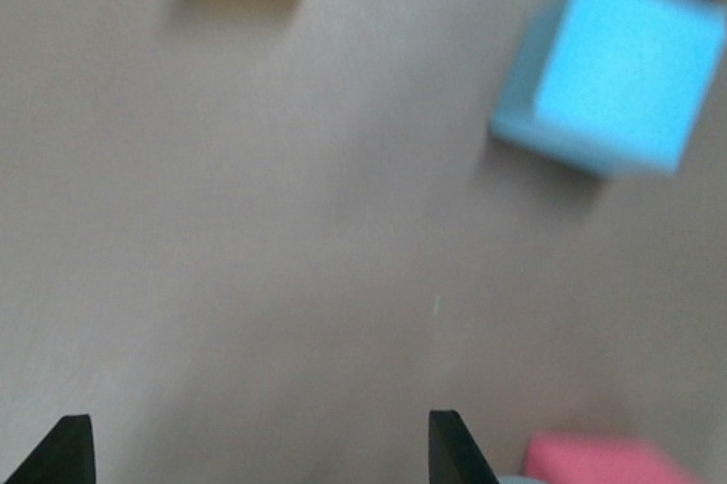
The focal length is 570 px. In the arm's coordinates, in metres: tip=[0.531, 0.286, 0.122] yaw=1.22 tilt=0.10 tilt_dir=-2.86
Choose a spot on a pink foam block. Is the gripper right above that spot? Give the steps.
Pink foam block: at (605, 475)
Going straight down, the gripper lands at: (290, 322)
Error right in the picture ≈ 0.149 m
Error up in the picture ≈ -0.071 m
Picture right, in the arm's axes = (cos(yaw), sin(yaw)) = (cos(1.22), sin(1.22)) = (0.344, 0.939)
Picture up, in the arm's axes = (-sin(yaw), cos(yaw)) = (-0.939, 0.344)
Move = error right × picture right + error up × picture up = 0.149 × (0.344, 0.939) + (-0.071) × (-0.939, 0.344) = (0.118, 0.115) m
Target = tip + move = (0.531, 0.286) + (0.118, 0.115) = (0.649, 0.401) m
Length of the move = √(0.118² + 0.115²) = 0.165 m
Lined up (within 0.02 m)? 0.165 ≥ 0.02, so no
